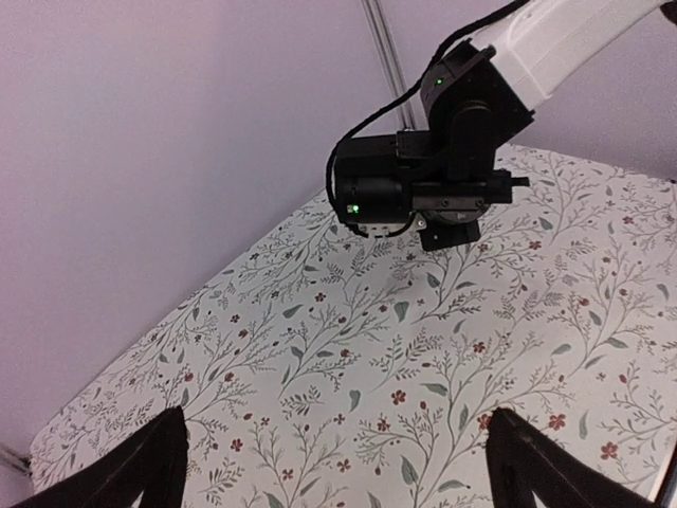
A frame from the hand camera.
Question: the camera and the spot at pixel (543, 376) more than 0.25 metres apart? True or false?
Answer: true

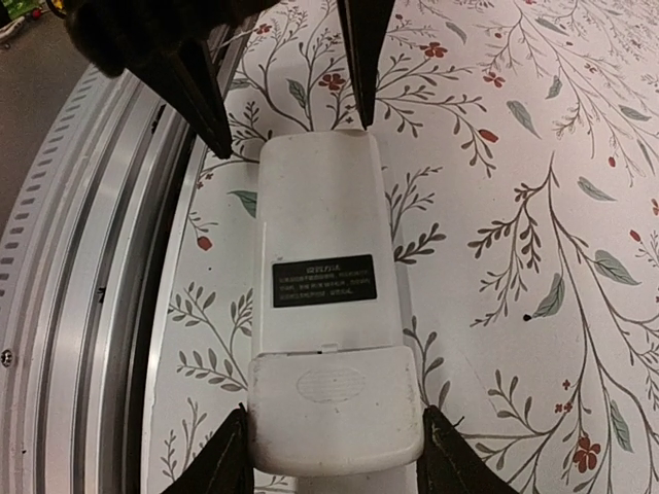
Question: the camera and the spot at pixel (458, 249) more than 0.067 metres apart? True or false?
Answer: true

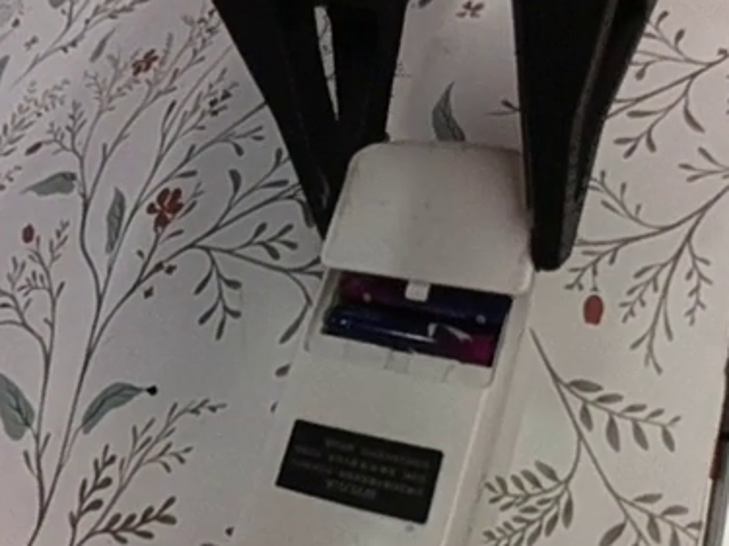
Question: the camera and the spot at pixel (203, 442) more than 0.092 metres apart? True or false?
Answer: true

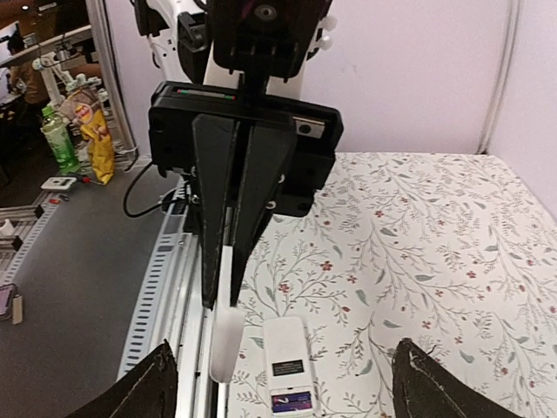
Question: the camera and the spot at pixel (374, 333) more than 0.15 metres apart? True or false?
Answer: true

